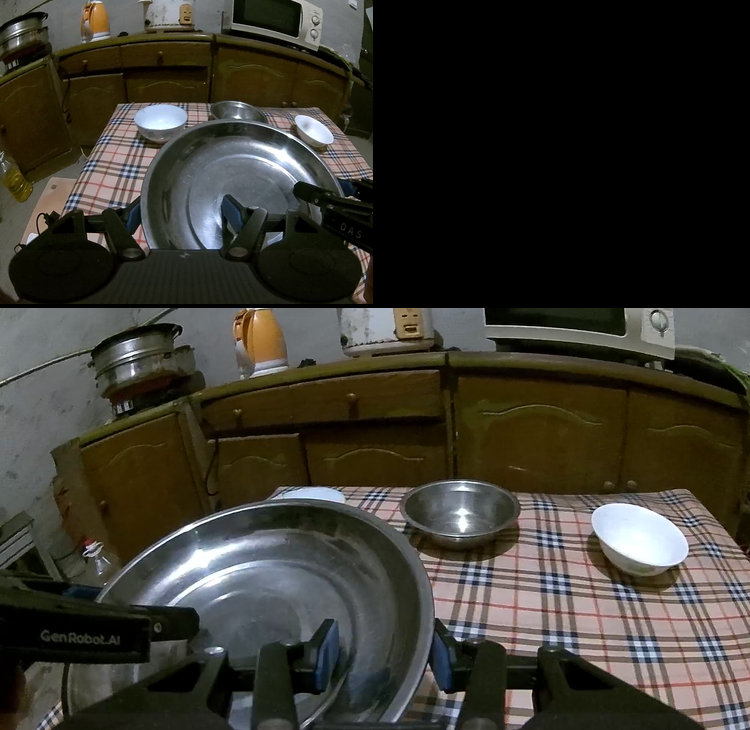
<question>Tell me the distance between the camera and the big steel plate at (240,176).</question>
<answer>Roughly 7.6 inches</answer>
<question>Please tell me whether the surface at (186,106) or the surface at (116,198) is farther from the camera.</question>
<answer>The surface at (186,106)</answer>
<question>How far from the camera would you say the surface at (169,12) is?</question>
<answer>Roughly 25.6 inches</answer>
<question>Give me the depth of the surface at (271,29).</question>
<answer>Roughly 23.8 inches</answer>
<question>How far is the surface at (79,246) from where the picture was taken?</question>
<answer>Roughly 2.2 inches</answer>
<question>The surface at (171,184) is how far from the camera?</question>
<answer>Roughly 6.8 inches</answer>
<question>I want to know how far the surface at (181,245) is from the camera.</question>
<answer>Roughly 5.3 inches</answer>
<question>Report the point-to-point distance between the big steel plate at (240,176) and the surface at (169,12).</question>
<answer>Roughly 32.6 inches</answer>
